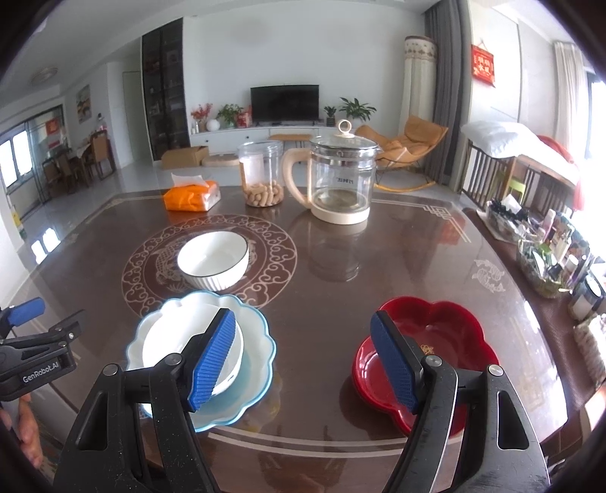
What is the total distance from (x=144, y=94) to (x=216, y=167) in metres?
1.895

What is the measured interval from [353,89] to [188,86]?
2173 mm

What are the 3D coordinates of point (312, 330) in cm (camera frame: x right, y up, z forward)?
(1.7, -10.5, 29.6)

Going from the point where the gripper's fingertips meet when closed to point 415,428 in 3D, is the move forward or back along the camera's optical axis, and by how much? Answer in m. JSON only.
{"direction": "back", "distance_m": 0.083}

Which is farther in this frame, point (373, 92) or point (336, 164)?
point (373, 92)

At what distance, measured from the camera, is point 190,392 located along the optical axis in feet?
0.201

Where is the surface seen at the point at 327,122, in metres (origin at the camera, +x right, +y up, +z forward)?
(0.346, 1.592, 2.583)

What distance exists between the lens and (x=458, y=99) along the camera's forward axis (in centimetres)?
155.6

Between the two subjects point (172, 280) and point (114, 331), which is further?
point (172, 280)

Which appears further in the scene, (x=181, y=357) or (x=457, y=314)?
(x=457, y=314)

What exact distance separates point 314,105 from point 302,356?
290.8 cm

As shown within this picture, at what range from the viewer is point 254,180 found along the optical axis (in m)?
0.546

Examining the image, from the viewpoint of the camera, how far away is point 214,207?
1.927 feet

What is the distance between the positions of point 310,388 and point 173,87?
3.665m

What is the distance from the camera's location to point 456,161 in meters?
1.912

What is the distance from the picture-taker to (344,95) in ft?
7.736

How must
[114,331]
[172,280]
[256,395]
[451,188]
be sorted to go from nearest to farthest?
1. [256,395]
2. [114,331]
3. [172,280]
4. [451,188]

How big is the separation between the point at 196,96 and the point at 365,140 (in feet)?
10.454

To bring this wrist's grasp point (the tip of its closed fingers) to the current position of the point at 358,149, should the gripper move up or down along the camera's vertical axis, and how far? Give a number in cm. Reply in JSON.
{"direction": "up", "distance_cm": 23.2}

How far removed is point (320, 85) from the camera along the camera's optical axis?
2316mm

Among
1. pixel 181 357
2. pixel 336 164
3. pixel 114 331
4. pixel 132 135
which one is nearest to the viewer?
pixel 181 357

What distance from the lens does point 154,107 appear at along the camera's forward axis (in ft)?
8.155

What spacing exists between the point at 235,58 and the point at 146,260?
310.2 cm

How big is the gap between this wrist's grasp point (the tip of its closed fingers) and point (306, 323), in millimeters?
186

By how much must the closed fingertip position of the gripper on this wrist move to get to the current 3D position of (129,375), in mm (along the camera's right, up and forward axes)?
(-68, -12, -66)

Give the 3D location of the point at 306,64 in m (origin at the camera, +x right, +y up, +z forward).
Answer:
(0.085, 2.265, 2.175)

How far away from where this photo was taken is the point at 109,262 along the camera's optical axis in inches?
15.92
